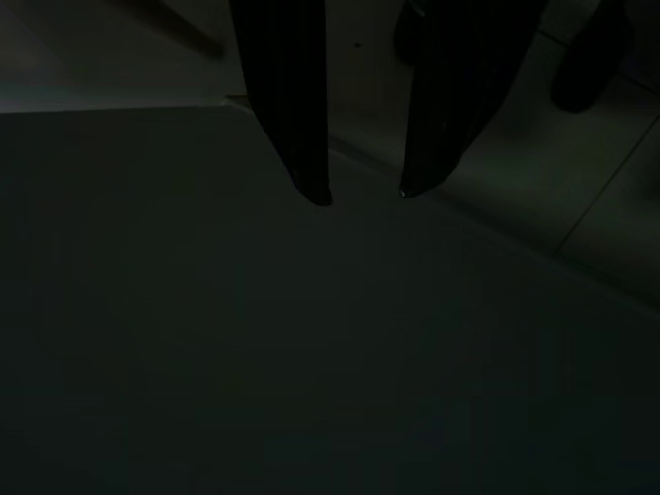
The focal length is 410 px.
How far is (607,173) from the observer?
0.607 m

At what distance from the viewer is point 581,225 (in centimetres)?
63.9

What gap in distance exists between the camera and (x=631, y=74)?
1.821 ft

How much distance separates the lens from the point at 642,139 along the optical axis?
22.91 inches

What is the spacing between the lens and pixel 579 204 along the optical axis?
62.9 cm
